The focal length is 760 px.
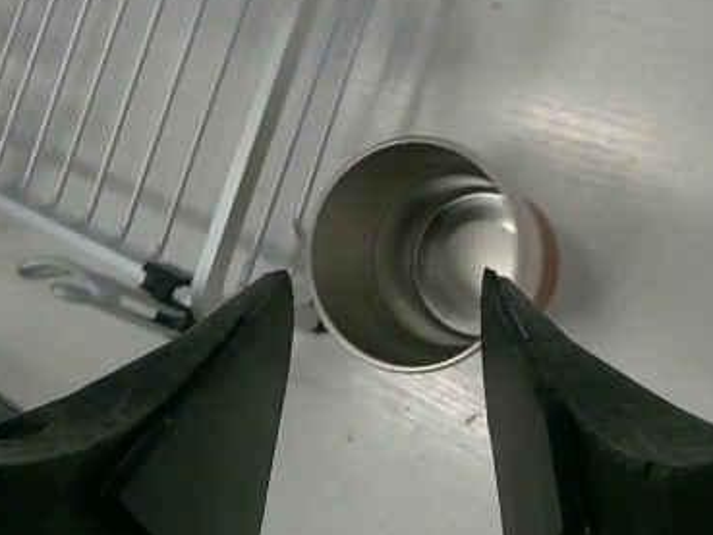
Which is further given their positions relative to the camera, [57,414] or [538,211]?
[538,211]

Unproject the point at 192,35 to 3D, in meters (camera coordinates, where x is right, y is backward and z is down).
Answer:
(-0.086, -0.395, -0.122)

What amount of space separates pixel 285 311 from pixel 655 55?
0.219 meters

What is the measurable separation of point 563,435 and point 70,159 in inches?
15.92

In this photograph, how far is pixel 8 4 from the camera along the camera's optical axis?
1.518 ft

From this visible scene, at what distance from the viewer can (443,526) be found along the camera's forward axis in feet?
1.070

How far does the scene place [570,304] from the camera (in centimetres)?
30.5

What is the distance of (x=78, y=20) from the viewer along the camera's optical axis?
1.417ft

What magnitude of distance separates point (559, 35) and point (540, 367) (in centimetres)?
25.0

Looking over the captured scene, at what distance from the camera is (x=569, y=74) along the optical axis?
1.010ft

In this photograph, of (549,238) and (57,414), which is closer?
(57,414)

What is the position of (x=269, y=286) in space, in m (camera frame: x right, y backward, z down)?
(-0.015, -0.138, 0.003)

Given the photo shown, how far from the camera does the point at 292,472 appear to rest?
360 millimetres

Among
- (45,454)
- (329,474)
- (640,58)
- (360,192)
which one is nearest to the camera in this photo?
(45,454)

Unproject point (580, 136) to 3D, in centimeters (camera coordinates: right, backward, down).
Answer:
(9.3, -30.5, -5.4)

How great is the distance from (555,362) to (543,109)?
23.5cm

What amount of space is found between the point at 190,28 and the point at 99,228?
0.119 m

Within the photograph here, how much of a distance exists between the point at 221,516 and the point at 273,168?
0.282m

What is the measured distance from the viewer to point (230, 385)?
0.345 feet

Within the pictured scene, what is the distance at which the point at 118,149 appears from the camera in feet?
1.369

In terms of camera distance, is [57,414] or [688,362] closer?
[57,414]

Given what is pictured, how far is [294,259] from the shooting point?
364 millimetres

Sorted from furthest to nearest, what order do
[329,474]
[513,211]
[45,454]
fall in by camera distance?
[329,474] → [513,211] → [45,454]
